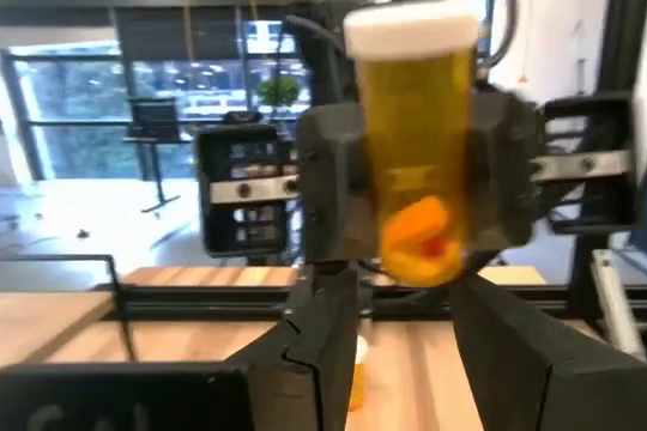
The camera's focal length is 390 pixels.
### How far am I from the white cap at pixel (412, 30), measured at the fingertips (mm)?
65

